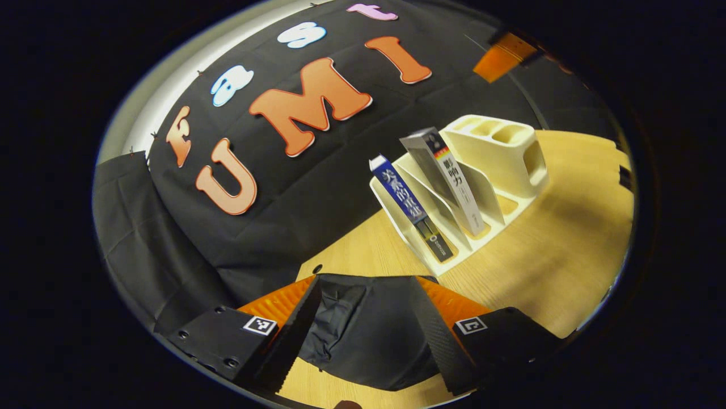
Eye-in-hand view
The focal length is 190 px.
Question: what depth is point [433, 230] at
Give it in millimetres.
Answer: 310 mm.

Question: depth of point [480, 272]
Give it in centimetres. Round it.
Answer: 25 cm.

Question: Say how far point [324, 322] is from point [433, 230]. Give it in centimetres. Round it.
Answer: 32 cm.

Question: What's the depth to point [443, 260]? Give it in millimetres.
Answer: 330 mm.

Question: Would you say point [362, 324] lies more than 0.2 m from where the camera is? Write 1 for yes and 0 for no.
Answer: 1

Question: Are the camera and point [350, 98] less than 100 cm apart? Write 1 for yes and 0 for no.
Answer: 1

